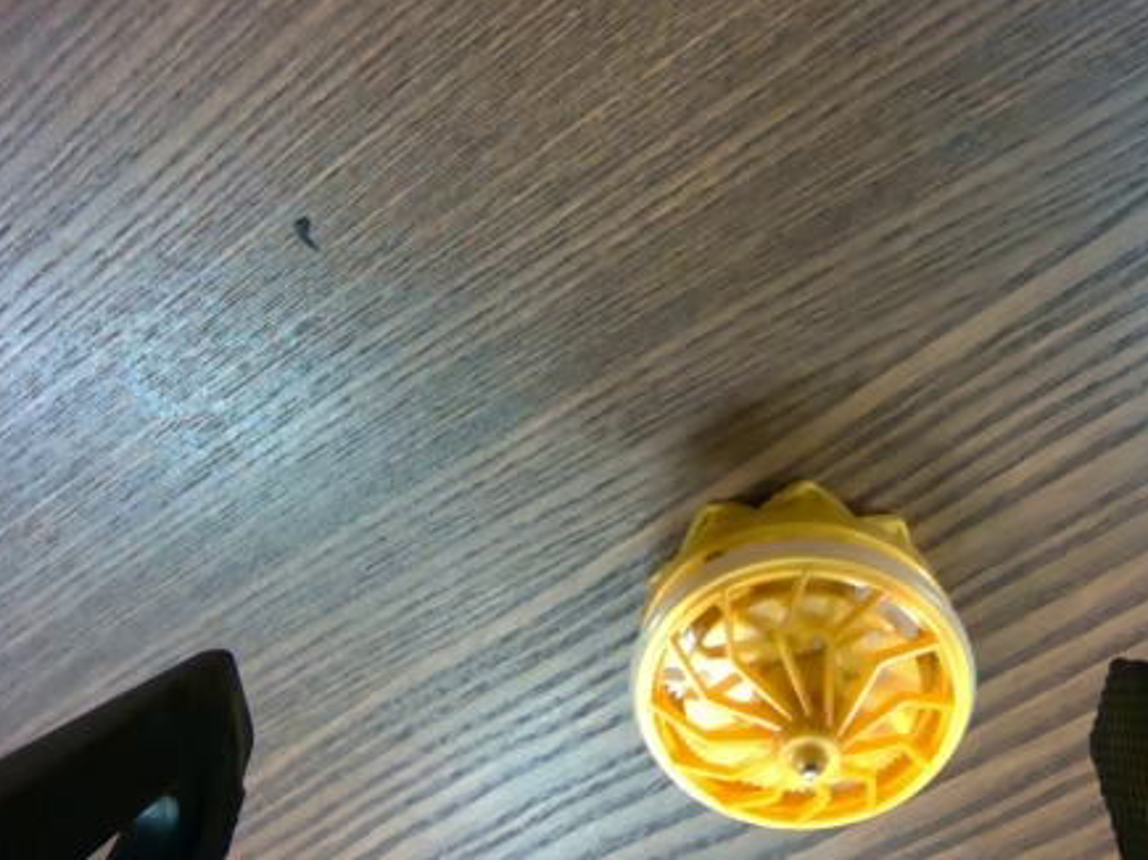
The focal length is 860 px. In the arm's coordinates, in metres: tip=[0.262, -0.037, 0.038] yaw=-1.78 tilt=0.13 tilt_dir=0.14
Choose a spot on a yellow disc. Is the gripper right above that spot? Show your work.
Yellow disc: pixel (800, 658)
Going straight down, the gripper lands at: (689, 540)
Error right in the picture ≈ 0.017 m
Error up in the picture ≈ -0.013 m
Picture right, in the arm's axes = (cos(yaw), sin(yaw)) = (cos(-1.78), sin(-1.78)) = (-0.208, -0.978)
Picture up, in the arm's axes = (-sin(yaw), cos(yaw)) = (0.978, -0.208)
Move = error right × picture right + error up × picture up = 0.017 × (-0.208, -0.978) + (-0.013) × (0.978, -0.208) = (-0.016, -0.014) m
New position = tip + move = (0.262, -0.037) + (-0.016, -0.014) = (0.246, -0.051) m
Length of the move = √((-0.016)² + (-0.014)²) = 0.021 m
Lined up (within 0.02 m)? 0.021 ≥ 0.02, so no
